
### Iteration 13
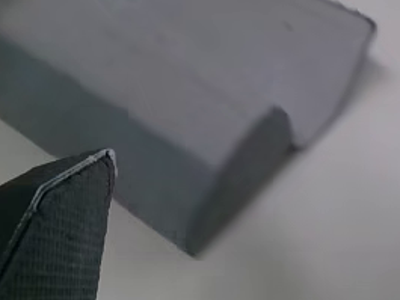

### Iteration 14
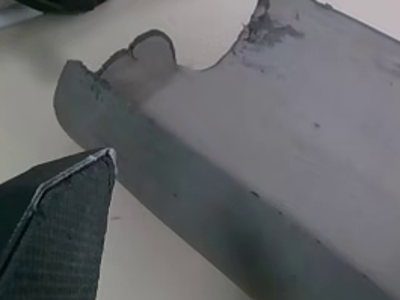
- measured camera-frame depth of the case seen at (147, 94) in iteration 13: 9.6 inches
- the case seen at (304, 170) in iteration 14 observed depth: 8.9 inches
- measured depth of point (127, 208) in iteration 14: 8.5 inches
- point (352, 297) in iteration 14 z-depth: 6.4 inches
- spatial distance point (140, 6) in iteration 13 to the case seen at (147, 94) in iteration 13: 2.5 inches
